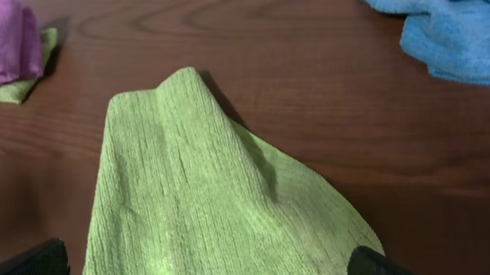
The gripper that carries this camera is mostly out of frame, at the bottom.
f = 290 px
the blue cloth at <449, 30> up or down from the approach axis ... Up
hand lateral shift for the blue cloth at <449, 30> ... Right 227mm
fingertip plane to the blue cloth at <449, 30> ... 228mm
